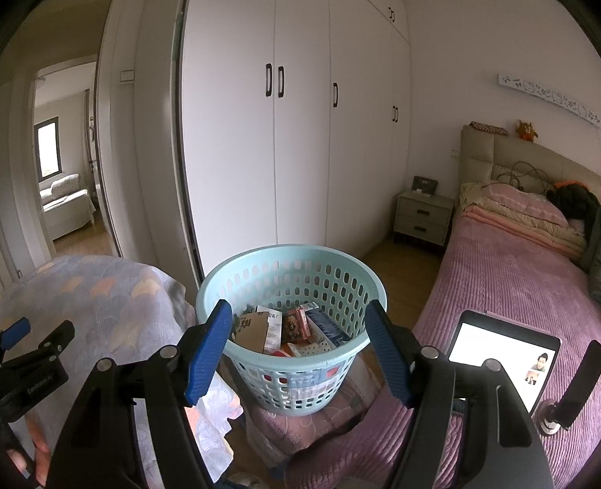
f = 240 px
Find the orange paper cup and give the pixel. not in this picture
